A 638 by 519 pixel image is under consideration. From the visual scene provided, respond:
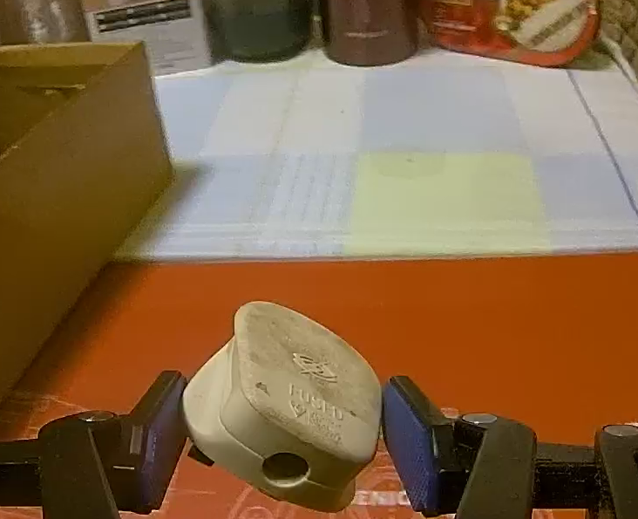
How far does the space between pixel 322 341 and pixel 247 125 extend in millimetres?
492

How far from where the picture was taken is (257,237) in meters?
0.478

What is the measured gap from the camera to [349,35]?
675 mm

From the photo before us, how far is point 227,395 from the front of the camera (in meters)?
0.125

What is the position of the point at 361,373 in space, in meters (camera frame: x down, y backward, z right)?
(0.025, -0.143, 0.009)

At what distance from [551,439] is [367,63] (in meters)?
0.483

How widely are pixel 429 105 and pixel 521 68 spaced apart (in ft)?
0.453

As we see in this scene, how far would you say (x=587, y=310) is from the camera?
0.392 meters

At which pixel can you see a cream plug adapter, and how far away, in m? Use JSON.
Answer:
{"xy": [288, 406], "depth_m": 0.124}

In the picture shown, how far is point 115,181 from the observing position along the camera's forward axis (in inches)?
18.19

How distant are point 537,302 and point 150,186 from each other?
0.312 metres

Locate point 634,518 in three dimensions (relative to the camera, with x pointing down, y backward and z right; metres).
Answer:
(0.030, -0.065, 0.037)

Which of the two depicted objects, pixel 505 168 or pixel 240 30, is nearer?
pixel 505 168

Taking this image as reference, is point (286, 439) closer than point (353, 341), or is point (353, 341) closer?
point (286, 439)

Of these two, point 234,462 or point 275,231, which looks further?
point 275,231

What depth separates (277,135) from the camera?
591 mm

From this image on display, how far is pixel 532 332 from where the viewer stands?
0.384 meters

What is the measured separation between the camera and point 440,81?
65.1 centimetres
